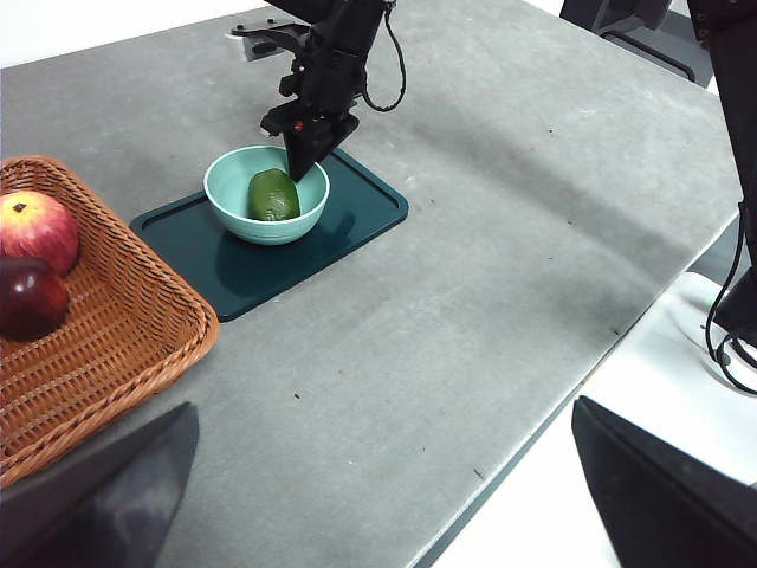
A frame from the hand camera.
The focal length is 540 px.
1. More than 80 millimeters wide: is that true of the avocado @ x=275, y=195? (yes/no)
No
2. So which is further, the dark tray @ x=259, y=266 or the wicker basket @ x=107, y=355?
The dark tray
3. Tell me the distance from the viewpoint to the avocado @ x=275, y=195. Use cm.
~53.4 centimeters
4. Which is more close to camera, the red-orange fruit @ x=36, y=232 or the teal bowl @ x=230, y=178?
The red-orange fruit
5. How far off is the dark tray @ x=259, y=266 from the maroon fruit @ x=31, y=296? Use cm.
~19.1 centimeters
